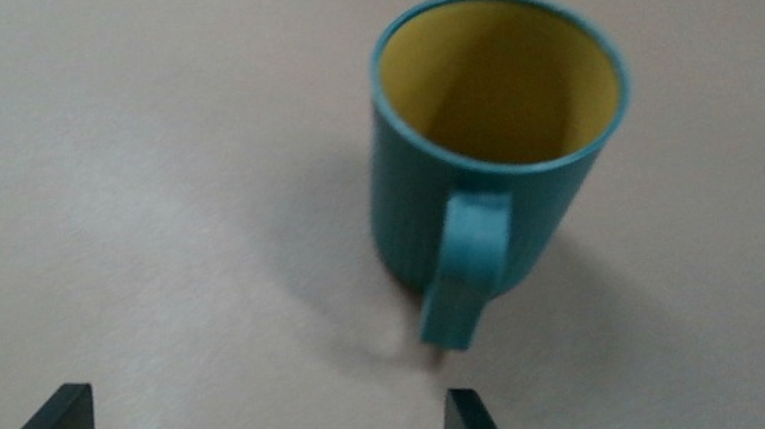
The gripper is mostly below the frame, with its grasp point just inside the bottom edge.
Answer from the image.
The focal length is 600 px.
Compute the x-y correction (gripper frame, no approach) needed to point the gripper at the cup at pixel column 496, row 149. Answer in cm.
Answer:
You'd move 9.4 cm right and 7.3 cm up.
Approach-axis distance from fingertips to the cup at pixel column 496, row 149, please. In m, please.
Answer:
0.108 m from the fingertips.
